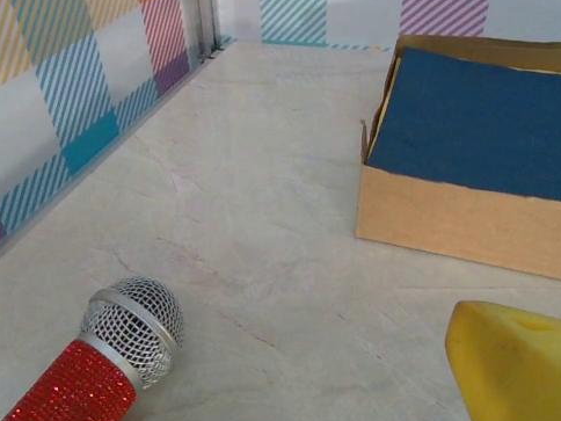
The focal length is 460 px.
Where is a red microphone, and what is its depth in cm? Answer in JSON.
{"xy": [100, 364], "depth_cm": 19.0}
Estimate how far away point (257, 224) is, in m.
0.31
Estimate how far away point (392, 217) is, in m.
0.27
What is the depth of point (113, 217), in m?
0.33
